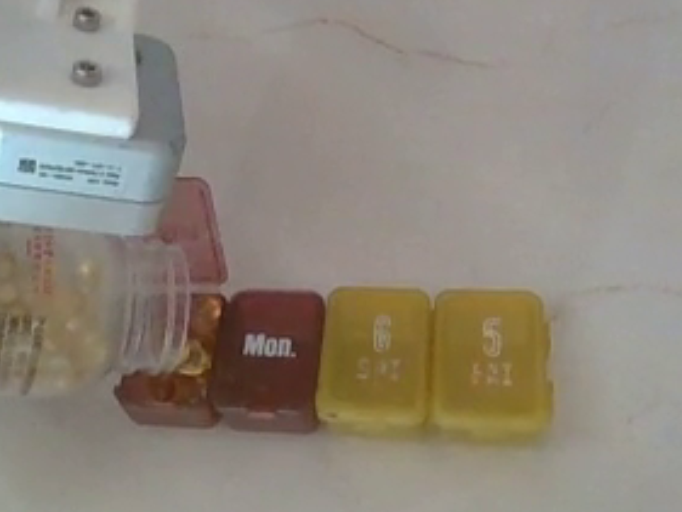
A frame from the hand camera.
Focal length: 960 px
the point at <10, 353> distance from the containers at pixel <379, 360>: 0.10 metres
the point at <57, 207> distance from the point at <554, 285>: 0.16 metres
the point at <311, 418> distance from the point at <15, 8>: 0.13 metres
